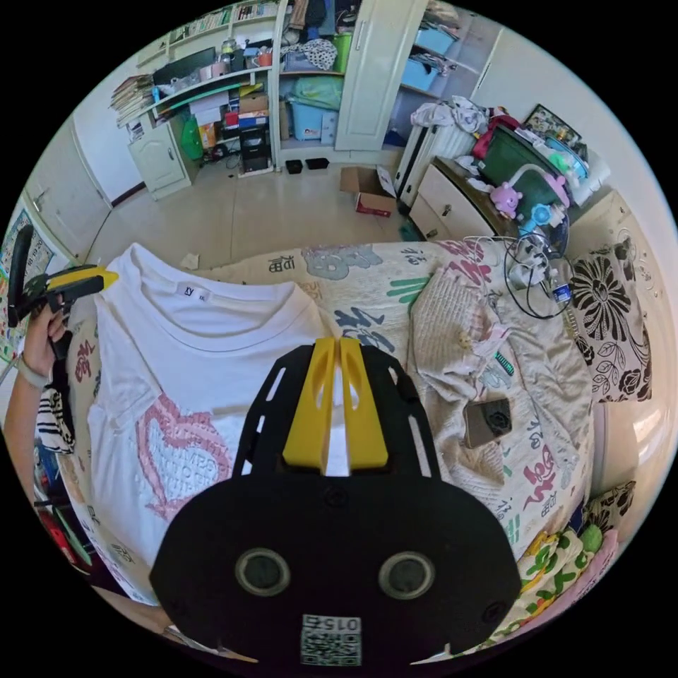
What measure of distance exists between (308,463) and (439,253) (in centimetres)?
48.9

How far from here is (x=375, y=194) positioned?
86.4 centimetres

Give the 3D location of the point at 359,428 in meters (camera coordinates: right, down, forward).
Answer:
(0.007, 0.031, 0.068)

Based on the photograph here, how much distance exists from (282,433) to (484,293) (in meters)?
0.517

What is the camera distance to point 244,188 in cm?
97.7

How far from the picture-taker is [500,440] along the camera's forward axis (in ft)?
0.964

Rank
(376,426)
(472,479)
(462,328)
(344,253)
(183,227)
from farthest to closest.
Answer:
(183,227) → (344,253) → (462,328) → (472,479) → (376,426)

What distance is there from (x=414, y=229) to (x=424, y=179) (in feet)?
0.891

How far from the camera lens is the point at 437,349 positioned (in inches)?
11.77

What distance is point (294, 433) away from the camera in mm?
65

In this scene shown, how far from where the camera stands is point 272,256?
36.6cm

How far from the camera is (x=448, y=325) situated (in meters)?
0.325

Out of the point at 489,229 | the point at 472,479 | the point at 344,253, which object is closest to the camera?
the point at 472,479

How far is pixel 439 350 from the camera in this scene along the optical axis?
0.974 ft

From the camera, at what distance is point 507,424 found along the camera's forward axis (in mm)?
300

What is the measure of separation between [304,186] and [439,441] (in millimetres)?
1435

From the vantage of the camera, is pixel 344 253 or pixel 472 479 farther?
pixel 344 253

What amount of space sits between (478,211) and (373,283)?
23.19 inches

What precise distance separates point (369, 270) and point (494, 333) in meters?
0.270

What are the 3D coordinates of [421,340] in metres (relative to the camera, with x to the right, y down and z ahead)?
(0.134, -0.005, 0.310)

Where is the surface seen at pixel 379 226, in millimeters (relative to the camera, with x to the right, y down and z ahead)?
(214, -635, 961)

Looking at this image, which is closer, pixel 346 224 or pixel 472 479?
pixel 472 479
